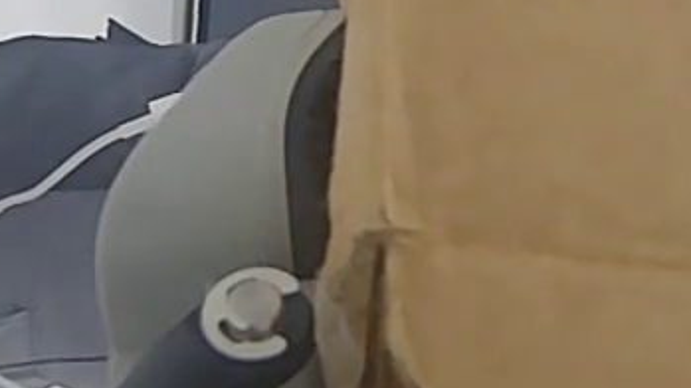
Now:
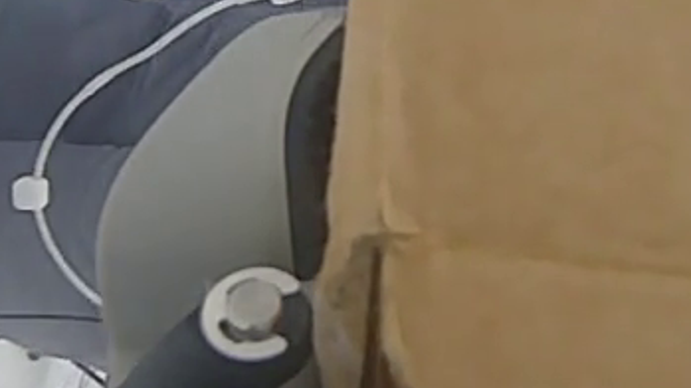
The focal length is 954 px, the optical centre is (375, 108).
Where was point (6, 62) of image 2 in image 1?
[40, 117]
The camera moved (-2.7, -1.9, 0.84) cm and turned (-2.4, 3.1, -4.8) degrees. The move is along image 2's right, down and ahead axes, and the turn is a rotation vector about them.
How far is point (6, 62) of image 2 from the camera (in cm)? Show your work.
Match in image 1: (40, 117)
Lens distortion: small
With the camera's turn undone = (40, 117) rotated by (2.4, -3.1, 4.8) degrees = (-17, 46)
Parallax in x = -17 - 6 = -23 px
Pixels from centre = -17 - 375 = -392 px
Depth = (focal length * move right - pixels from centre * move ahead) / parallax = (954 * (-2.7) - (-392) * 0.84) / (-23) = (-2575.8 - (-329.28)) / (-23) = -2246.52 / (-23) = 97.7 cm
